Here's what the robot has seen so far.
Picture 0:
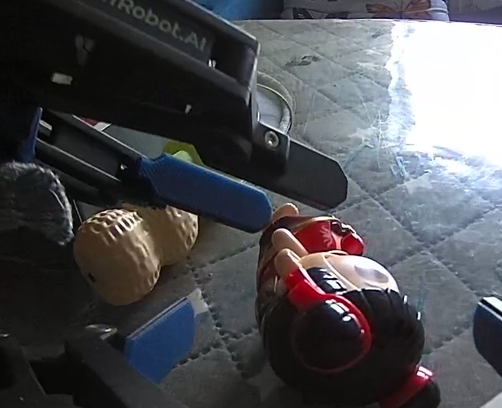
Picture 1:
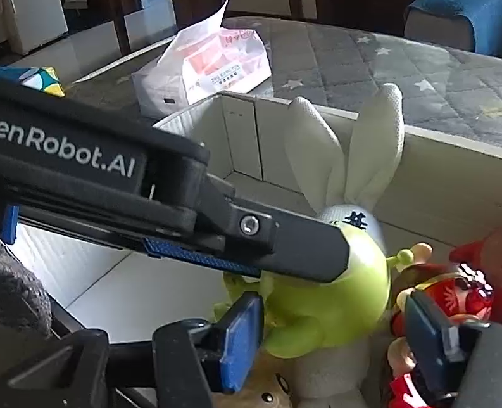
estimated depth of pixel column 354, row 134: 25 cm.
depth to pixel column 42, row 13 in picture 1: 371 cm.
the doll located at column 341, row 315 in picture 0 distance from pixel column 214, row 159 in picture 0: 6 cm.
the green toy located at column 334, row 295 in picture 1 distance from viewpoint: 15 cm.
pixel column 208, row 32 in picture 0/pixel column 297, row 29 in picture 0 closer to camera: Pixel column 208, row 32 in picture 0.
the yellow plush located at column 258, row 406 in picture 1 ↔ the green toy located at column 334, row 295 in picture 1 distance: 5 cm.
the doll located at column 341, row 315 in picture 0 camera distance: 11 cm.
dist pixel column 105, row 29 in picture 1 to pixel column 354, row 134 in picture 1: 397 cm.
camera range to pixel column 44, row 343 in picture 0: 22 cm.
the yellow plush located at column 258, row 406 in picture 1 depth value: 16 cm.
